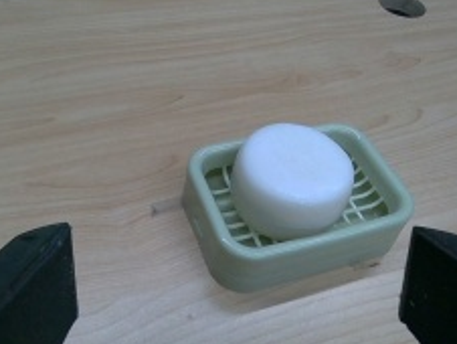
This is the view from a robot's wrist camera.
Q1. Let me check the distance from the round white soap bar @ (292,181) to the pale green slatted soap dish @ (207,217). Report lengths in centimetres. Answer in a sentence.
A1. The vector from the round white soap bar @ (292,181) to the pale green slatted soap dish @ (207,217) has a length of 4.9 centimetres.

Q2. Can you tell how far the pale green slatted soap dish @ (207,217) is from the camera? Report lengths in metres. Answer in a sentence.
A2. From the lens, the pale green slatted soap dish @ (207,217) is about 0.237 metres away.

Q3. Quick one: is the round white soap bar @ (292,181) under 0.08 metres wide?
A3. Yes

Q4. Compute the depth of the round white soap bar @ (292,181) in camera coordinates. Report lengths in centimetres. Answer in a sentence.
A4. The distance from the camera to the round white soap bar @ (292,181) is 22.7 centimetres.

